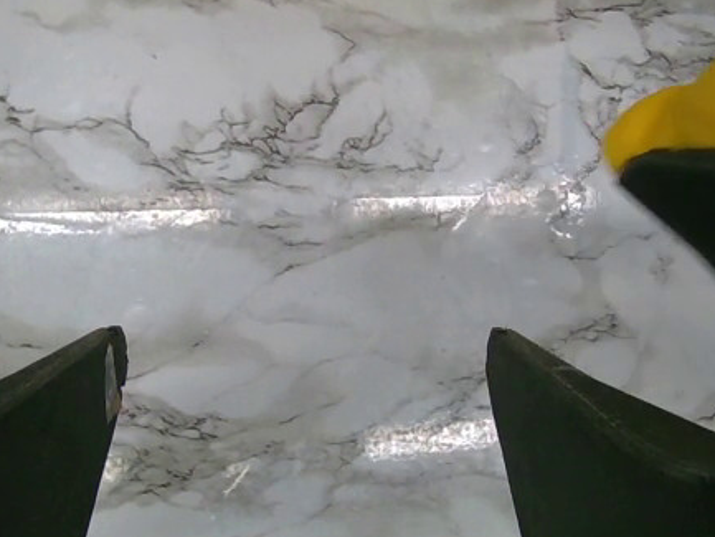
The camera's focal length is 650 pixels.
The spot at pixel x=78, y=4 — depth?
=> 0.279 metres
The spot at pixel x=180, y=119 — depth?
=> 0.287 metres
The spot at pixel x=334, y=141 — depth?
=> 0.303 metres
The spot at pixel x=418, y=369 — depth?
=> 0.308 metres
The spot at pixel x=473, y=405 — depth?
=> 0.313 metres
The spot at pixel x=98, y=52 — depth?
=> 0.280 metres
